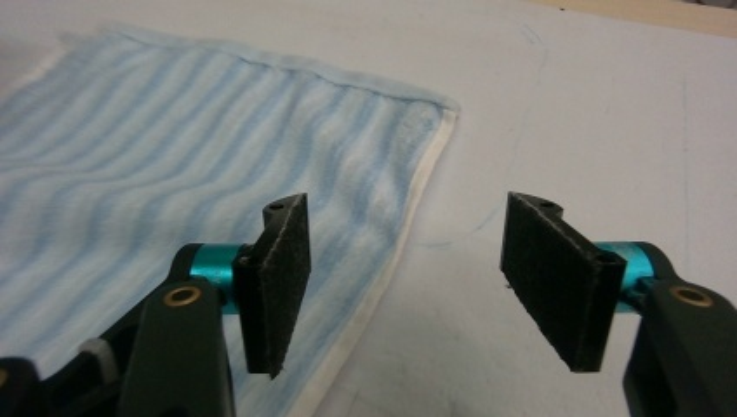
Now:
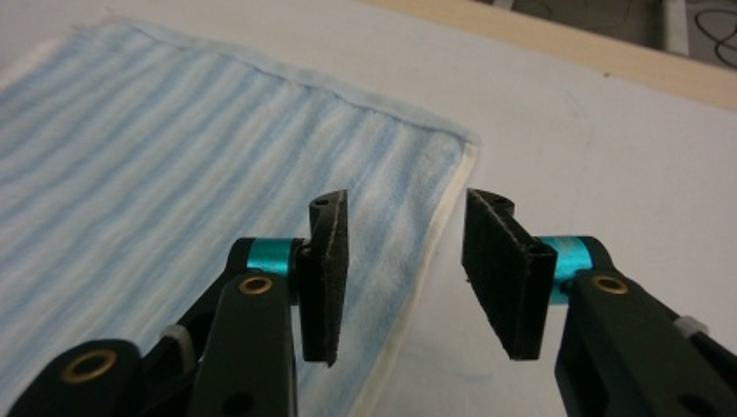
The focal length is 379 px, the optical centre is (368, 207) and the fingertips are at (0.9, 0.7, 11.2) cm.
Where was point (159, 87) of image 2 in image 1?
[150, 83]
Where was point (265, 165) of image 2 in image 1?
[253, 145]
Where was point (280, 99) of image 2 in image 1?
[265, 84]
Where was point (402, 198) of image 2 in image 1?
[383, 165]
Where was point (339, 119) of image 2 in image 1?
[321, 96]
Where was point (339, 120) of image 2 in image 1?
[321, 98]
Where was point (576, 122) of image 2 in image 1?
[533, 48]
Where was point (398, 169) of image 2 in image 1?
[378, 139]
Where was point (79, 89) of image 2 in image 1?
[78, 92]
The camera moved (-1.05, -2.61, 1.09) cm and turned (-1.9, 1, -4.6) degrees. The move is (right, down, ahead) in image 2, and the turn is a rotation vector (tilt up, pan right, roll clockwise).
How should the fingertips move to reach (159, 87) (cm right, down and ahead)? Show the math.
Same point in image 1: (150, 83)
Lens distortion: small
Without the rotation = (150, 83) rotated by (1.9, -1, 4.6) degrees = (150, 50)
Disparity in y = 50 - 87 = -37 px
Pixels from centre = 50 - 207 = -157 px
Depth = (focal length * move down - pixels from centre * move ahead) / disparity = (379 * (-2.61) - (-157) * 1.09) / (-37) = (-989.19 - (-171.13)) / (-37) = -818.06 / (-37) = 22.1 cm
Right of the camera: about -12.3 cm
Down from the camera: about -7.1 cm
Offset = (right, down, depth) - fingertips = (-12.3, -7.1, 22.1) - (0.9, 0.7, 11.2) = (-13.2, -7.8, 10.9) cm
Between the fingers? no
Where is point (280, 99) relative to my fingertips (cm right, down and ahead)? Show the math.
Same point in image 1: (265, 84)
Lens distortion: small
Without the rotation = (265, 84) rotated by (1.9, -1, 4.6) degrees = (268, 61)
Disparity in y = 61 - 99 = -38 px
Pixels from centre = 61 - 207 = -146 px
Depth = (focal length * move down - pixels from centre * move ahead) / disparity = (379 * (-2.61) - (-146) * 1.09) / (-38) = (-989.19 - (-159.14)) / (-38) = -830.05 / (-38) = 21.8 cm
Right of the camera = (x - centre x) * depth / focal length = (280 - 368) * 21.8 / 379 = -5.1 cm
Down from the camera = (y - centre y) * depth / focal length = (99 - 207) * 21.8 / 379 = -6.2 cm
Offset = (right, down, depth) - fingertips = (-5.1, -6.2, 21.8) - (0.9, 0.7, 11.2) = (-6.0, -6.9, 10.6) cm
Between the fingers? no
